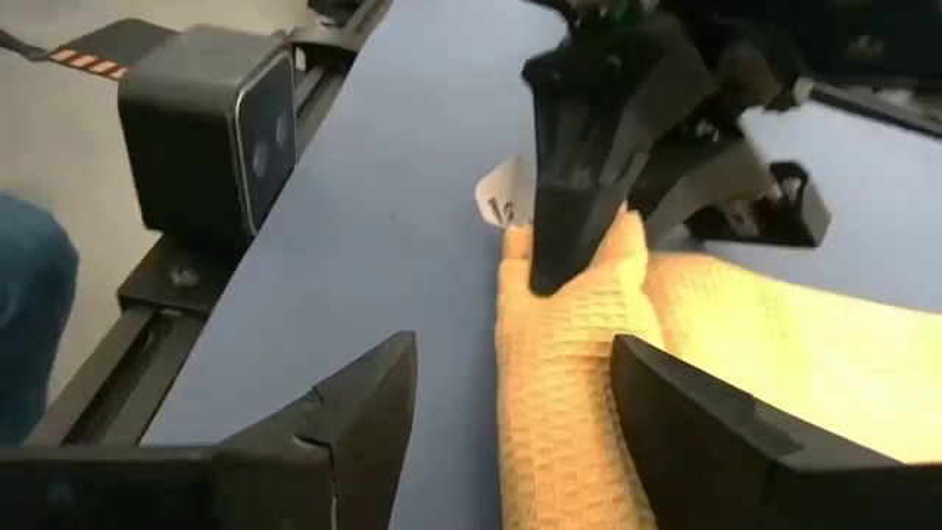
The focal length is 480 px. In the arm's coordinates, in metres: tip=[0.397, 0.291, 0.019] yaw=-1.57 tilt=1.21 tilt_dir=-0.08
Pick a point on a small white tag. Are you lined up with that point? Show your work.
Small white tag: pixel (505, 192)
Spot straight below the gripper: (512, 359)
Offset right in the picture ≈ 0.003 m
Offset up in the picture ≈ 0.079 m
Picture right, in the arm's axes = (cos(yaw), sin(yaw)) = (cos(-1.57), sin(-1.57)) = (0.001, -1.000)
Picture up, in the arm's axes = (-sin(yaw), cos(yaw)) = (1.000, 0.001)
Move = offset right × picture right + offset up × picture up = 0.003 × (0.001, -1.000) + 0.079 × (1.000, 0.001) = (0.079, -0.003) m
New position = tip + move = (0.397, 0.291) + (0.079, -0.003) = (0.476, 0.288) m
Distance to move = √(0.079² + (-0.003)²) = 0.079 m
Lined up (within 0.02 m)? 0.079 ≥ 0.02, so no
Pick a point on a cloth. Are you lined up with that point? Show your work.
Cloth: pixel (724, 330)
Spot straight below the gripper: (512, 359)
Offset right in the picture ≈ 0.085 m
Offset up in the picture ≈ 0.040 m
Picture right, in the arm's axes = (cos(yaw), sin(yaw)) = (cos(-1.57), sin(-1.57)) = (0.001, -1.000)
Picture up, in the arm's axes = (-sin(yaw), cos(yaw)) = (1.000, 0.001)
Move = offset right × picture right + offset up × picture up = 0.085 × (0.001, -1.000) + 0.040 × (1.000, 0.001) = (0.040, -0.085) m
New position = tip + move = (0.397, 0.291) + (0.040, -0.085) = (0.437, 0.206) m
Distance to move = √(0.040² + (-0.085)²) = 0.094 m
Lined up (within 0.02 m)? 0.094 ≥ 0.02, so no
